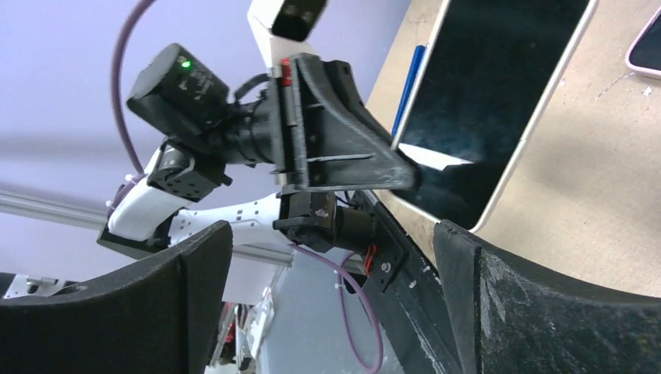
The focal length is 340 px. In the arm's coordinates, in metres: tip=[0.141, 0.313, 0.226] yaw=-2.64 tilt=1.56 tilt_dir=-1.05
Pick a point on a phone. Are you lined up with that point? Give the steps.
Phone: at (503, 42)
Spot straight below the gripper: (616, 302)
Offset right in the picture ≈ 0.072 m, after correcting for the viewing angle (in raw pixels, the point is left of the landing spot)
Offset up in the picture ≈ 0.094 m
Picture right, in the arm's axes = (cos(yaw), sin(yaw)) = (cos(-2.64), sin(-2.64)) = (-0.877, -0.481)
Picture up, in the arm's axes = (-sin(yaw), cos(yaw)) = (0.481, -0.877)
Move = offset right × picture right + offset up × picture up = 0.072 × (-0.877, -0.481) + 0.094 × (0.481, -0.877) = (-0.018, -0.117) m
Target = tip + move = (0.141, 0.313) + (-0.018, -0.117) = (0.123, 0.196) m
Length of the move = √((-0.018)² + (-0.117)²) = 0.118 m
Lined up (within 0.02 m)? 0.118 ≥ 0.02, so no
